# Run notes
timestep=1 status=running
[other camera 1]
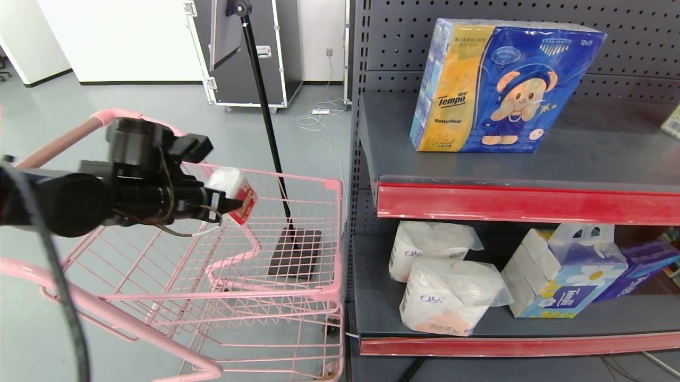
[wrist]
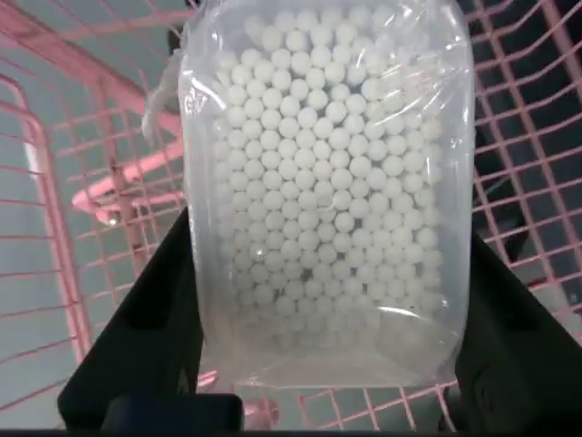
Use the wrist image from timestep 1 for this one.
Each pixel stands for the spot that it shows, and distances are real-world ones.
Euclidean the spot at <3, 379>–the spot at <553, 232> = 1.036 metres
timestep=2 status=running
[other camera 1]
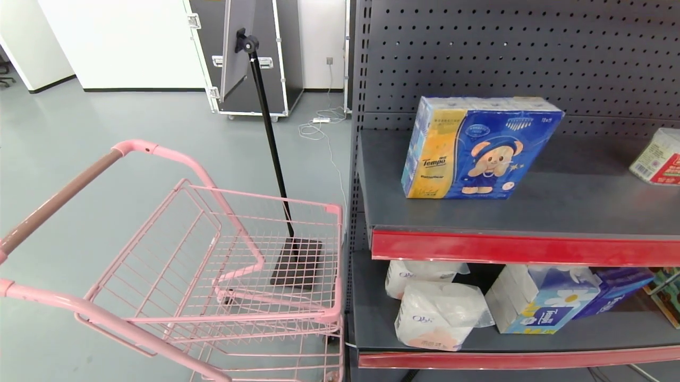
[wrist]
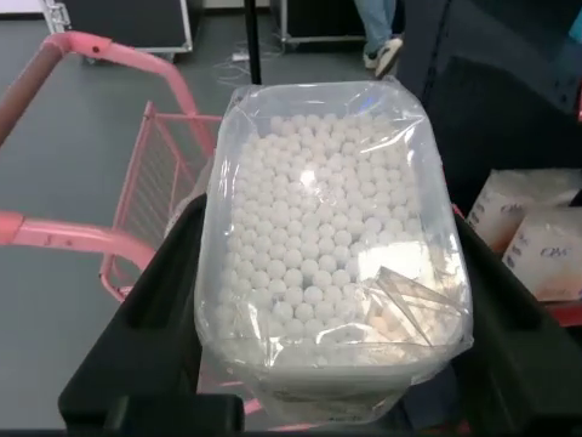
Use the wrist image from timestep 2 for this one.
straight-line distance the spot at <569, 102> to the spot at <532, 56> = 0.076 metres
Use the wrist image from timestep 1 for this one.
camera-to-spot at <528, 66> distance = 0.425 metres
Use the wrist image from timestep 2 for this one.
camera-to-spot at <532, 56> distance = 0.457 metres
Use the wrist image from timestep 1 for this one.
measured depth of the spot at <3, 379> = 0.844 metres
